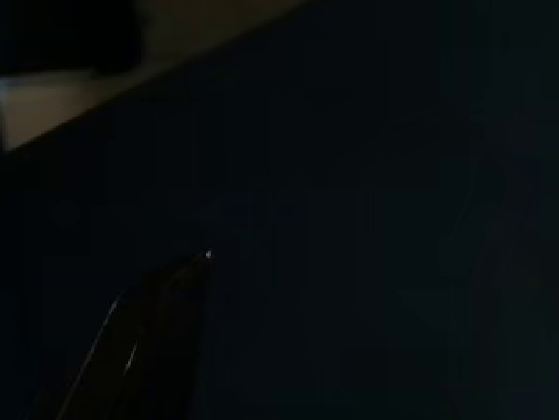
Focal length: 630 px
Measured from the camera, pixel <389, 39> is 23.1 centimeters away.
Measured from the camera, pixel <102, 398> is 7.5 centimeters away.
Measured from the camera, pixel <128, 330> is 8.6 centimeters away.
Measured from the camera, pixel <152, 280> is 9.6 centimeters away.
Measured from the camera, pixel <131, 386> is 7.8 centimeters away.
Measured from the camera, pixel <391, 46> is 23.2 centimeters away.
